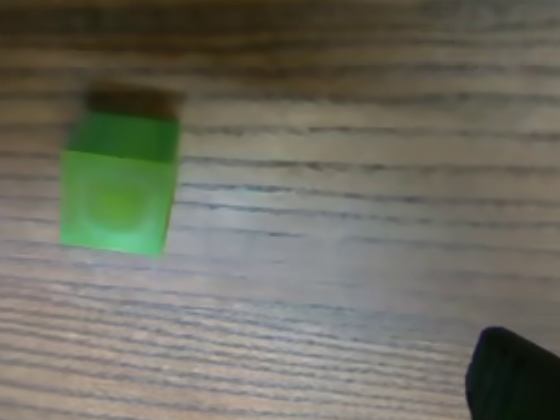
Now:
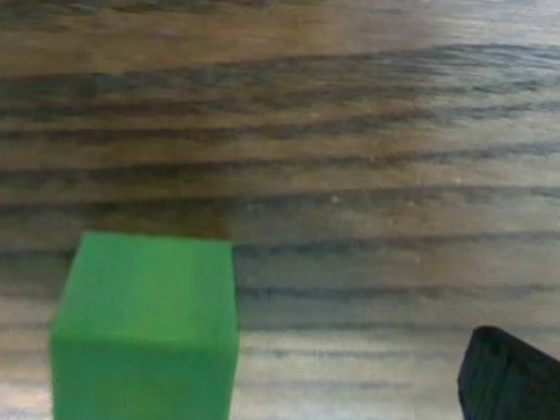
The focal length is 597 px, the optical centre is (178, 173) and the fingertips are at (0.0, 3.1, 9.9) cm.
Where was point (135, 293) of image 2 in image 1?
[116, 140]
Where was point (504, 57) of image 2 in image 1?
[358, 7]
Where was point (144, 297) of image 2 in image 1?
[121, 142]
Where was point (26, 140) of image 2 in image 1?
[53, 49]
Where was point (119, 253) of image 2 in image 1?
[108, 125]
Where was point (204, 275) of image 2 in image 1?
[160, 136]
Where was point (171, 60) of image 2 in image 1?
[147, 2]
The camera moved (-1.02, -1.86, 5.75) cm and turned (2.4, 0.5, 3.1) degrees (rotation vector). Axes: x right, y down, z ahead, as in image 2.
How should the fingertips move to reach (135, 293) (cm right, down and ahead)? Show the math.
Same point in image 1: (116, 140)
Lens distortion: small
Corrected for the turn = (116, 140) rotated by (-2.4, -0.5, -3.1) degrees = (110, 169)
Parallax in y = 169 - 293 = -124 px
Pixels from centre = 169 - 173 = -4 px
Depth = (focal length × move down - pixels from centre × move ahead) / parallax = (597 × (-1.86) - (-4) × 5.75) / (-124) = (-1110.42 - (-23)) / (-124) = -1087.42 / (-124) = 8.8 cm
Right of the camera = (x - centre x) × depth / focal length = (135 - 178) × 8.8 / 597 = -0.6 cm
Down from the camera = (y - centre y) × depth / focal length = (293 - 173) × 8.8 / 597 = 1.8 cm
Offset = (right, down, depth) - fingertips = (-0.6, 1.8, 8.8) - (0.0, 3.1, 9.9) = (-0.6, -1.3, -1.1) cm
Between the fingers? maybe
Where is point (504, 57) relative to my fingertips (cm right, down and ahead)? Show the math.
Same point in image 1: (358, 7)
Lens distortion: small
Corrected for the turn = (358, 7) rotated by (-2.4, -0.5, -3.1) degrees = (342, 25)
Parallax in x = 342 - 504 = -162 px
Pixels from centre = 342 - 178 = 164 px
Depth = (focal length × move right - pixels from centre × move ahead) / parallax = (597 × (-1.02) - 164 × 5.75) / (-162) = (-608.94 - 943) / (-162) = -1551.94 / (-162) = 9.6 cm
Right of the camera = (x - centre x) × depth / focal length = (504 - 178) × 9.6 / 597 = 5.2 cm
Down from the camera = (y - centre y) × depth / focal length = (57 - 173) × 9.6 / 597 = -1.9 cm
Offset = (right, down, depth) - fingertips = (5.2, -1.9, 9.6) - (0.0, 3.1, 9.9) = (5.2, -5.0, -0.3) cm
Between the fingers? no
